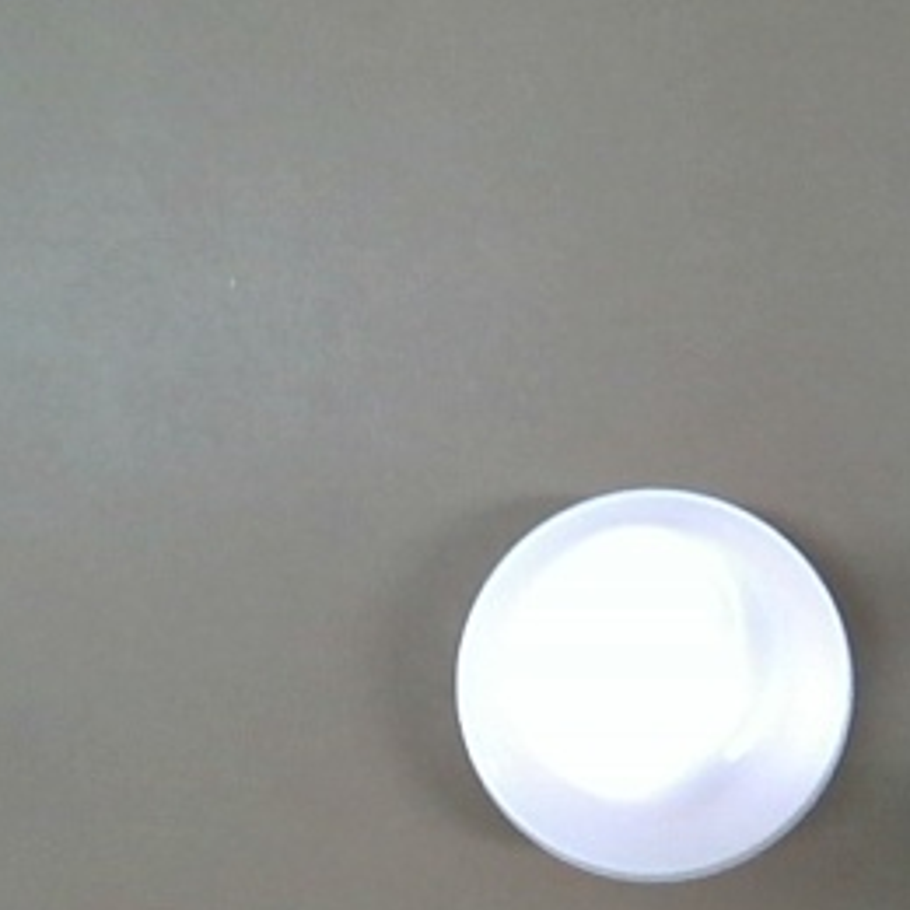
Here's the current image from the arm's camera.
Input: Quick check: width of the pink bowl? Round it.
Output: approximately 13 cm
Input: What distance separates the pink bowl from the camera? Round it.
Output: approximately 46 cm
